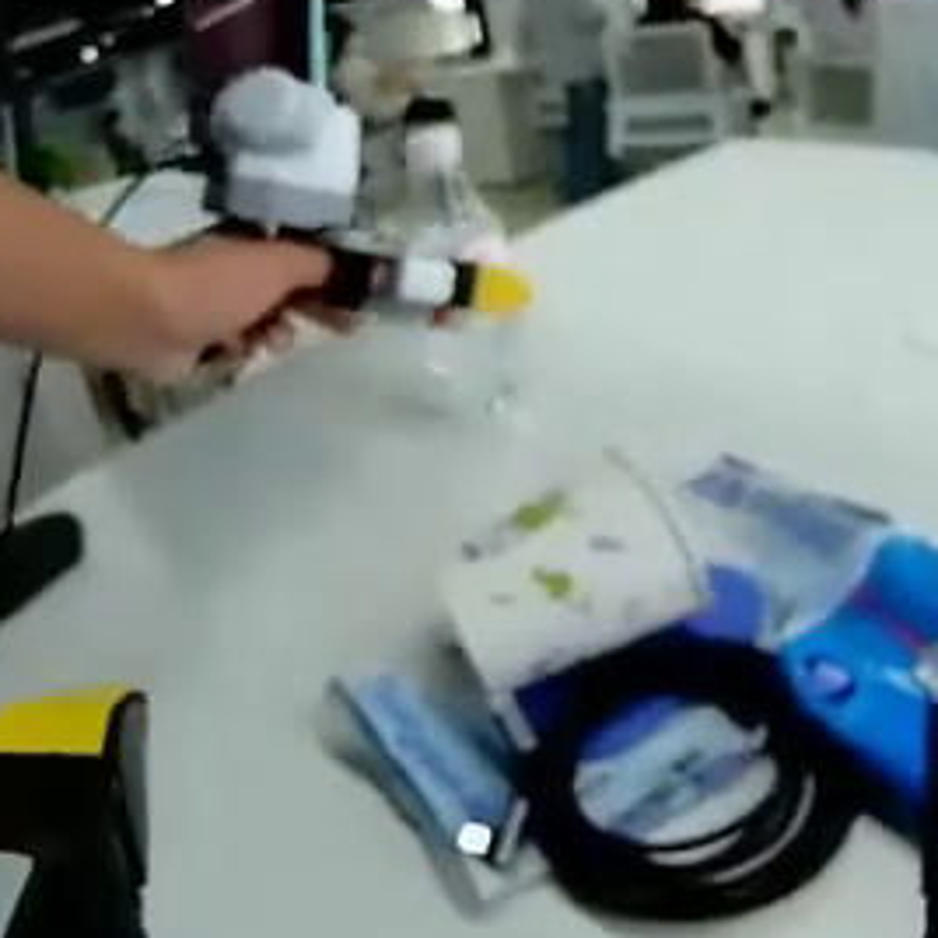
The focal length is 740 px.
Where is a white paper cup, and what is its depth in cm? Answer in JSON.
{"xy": [586, 568], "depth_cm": 23.7}
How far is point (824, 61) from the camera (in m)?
2.005
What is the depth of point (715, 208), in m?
0.794
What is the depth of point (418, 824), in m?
0.222
